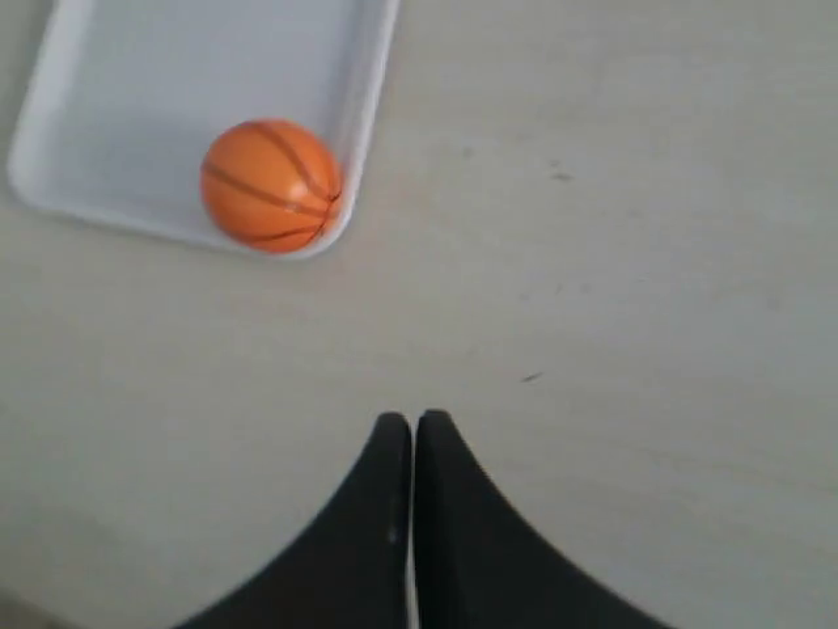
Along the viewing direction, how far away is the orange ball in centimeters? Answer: 26.3 centimeters
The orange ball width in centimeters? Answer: 5.8 centimeters
